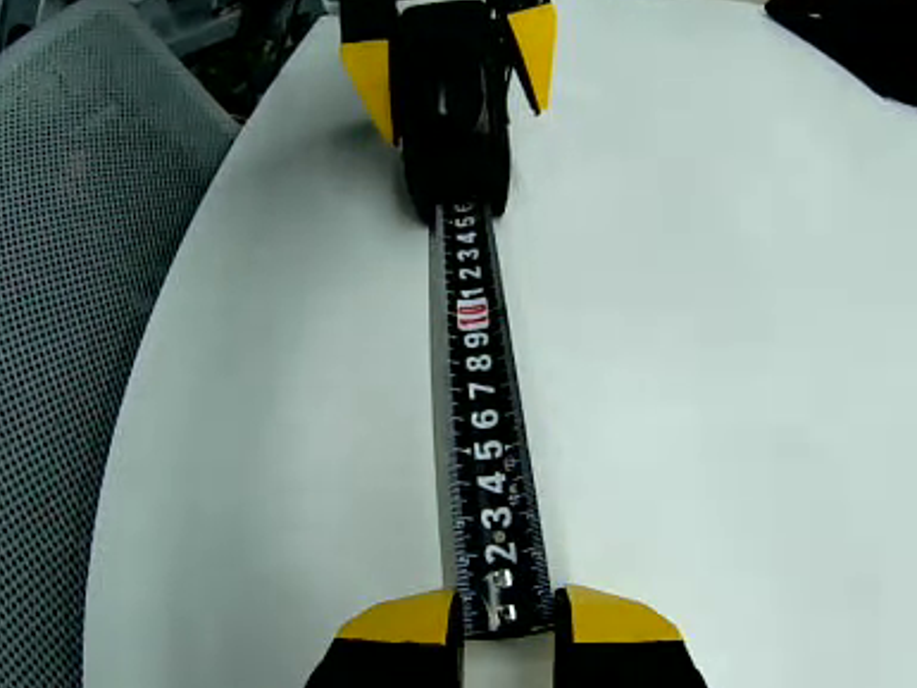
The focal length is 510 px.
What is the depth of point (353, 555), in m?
0.13
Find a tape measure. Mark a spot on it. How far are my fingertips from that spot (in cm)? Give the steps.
Where the fingertips would meet: pixel (524, 572), depth ≈ 12.5 cm
Tape measure: pixel (491, 489), depth ≈ 13.4 cm
Forward = object depth - fingertip depth = 13.4 - 12.5 = 0.9 cm
Right of the fingertips ≈ -0.9 cm
Down from the fingertips ≈ -2.2 cm
Straight-line distance = √(forward² + right² + down²) = √(0.9² + (-0.9)² + (-2.2)²) = 2.5 cm
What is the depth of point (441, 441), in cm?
15.2
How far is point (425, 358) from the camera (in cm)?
17.0
